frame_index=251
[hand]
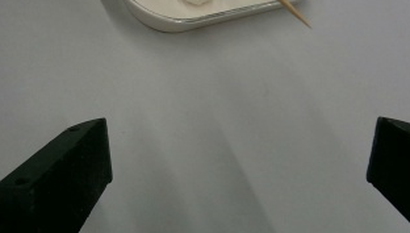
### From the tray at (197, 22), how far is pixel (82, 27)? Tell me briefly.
Roughly 58 millimeters in a straight line.

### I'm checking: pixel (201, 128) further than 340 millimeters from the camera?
no

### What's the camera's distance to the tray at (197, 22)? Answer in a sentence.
The tray at (197, 22) sits about 148 millimeters away.

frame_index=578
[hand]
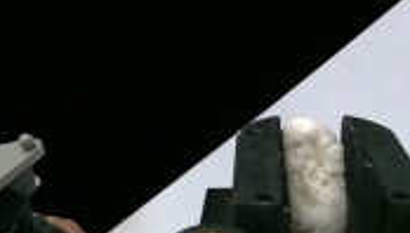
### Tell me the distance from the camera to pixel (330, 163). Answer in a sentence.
Its depth is about 97 millimeters.

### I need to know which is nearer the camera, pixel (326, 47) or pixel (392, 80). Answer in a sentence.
Pixel (392, 80) is nearer the lens.

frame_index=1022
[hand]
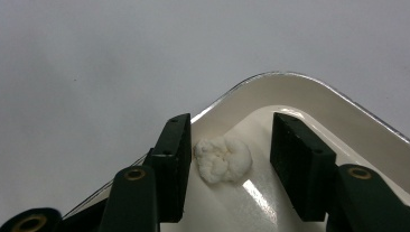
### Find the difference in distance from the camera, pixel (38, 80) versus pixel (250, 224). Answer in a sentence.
Pixel (38, 80) is farther by 64 millimeters.

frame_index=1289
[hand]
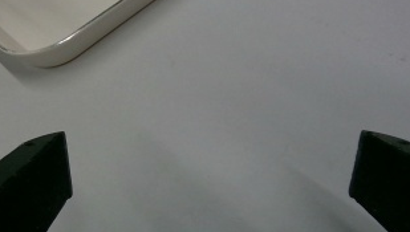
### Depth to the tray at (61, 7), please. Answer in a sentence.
I'd estimate 198 millimeters.

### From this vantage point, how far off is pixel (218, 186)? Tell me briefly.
Somewhere near 119 millimeters.

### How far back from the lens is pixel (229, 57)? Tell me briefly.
Maybe 161 millimeters.

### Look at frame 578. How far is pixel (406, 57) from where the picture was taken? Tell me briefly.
Depth: 439 millimeters.

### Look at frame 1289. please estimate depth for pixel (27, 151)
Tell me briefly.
Somewhere near 71 millimeters.

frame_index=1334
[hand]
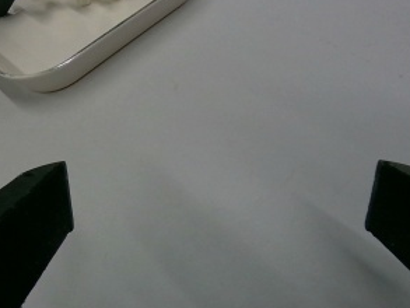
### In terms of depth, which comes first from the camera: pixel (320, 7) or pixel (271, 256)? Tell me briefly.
Pixel (271, 256).

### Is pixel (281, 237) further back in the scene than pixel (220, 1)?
no

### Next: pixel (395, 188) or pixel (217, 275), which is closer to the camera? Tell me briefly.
pixel (395, 188)

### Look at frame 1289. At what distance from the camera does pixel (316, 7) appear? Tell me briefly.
180 millimeters or so.

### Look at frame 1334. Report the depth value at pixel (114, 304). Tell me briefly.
Maybe 106 millimeters.

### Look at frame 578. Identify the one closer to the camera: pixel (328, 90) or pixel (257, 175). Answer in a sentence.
The nearer one is pixel (257, 175).

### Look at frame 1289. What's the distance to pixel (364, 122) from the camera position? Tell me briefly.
About 132 millimeters from the camera.

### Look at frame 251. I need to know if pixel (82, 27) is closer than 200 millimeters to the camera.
yes

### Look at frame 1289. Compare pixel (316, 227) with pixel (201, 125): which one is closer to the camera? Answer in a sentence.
Pixel (316, 227) is in front.

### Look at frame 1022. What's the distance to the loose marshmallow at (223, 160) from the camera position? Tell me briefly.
Maybe 102 millimeters.

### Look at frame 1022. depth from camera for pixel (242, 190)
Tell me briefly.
About 106 millimeters.

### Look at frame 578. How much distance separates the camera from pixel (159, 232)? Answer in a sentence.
I'd say 467 millimeters.

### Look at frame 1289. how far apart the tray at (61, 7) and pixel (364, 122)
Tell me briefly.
About 201 millimeters.

